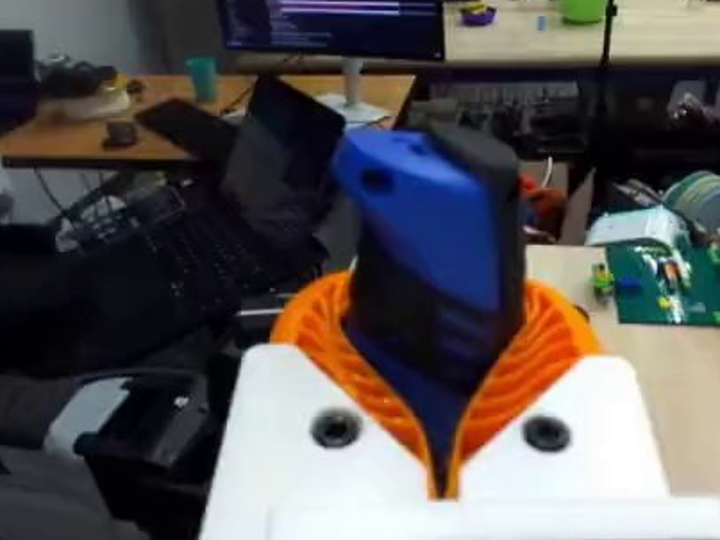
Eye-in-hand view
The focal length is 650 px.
Input: Give me the depth of pixel (x=558, y=235). Report lengths in feet. Leave out the unit.
Output: 3.8
Input: Give me the depth of pixel (x=597, y=81). Report lengths in feet. Leave out the unit.
Output: 6.9
Input: Give me the depth of pixel (x=156, y=54). Report lengths in feet. Leave out the unit.
Output: 11.2
Input: Give me the depth of pixel (x=676, y=286). Report lengths in feet. Leave out the unit.
Output: 2.6
Input: Give me the depth of pixel (x=663, y=43). Report lengths in feet. Leave out the unit.
Output: 6.9
Input: Give me the depth of pixel (x=190, y=47). Report lengths in feet. Leave out the unit.
Output: 10.9
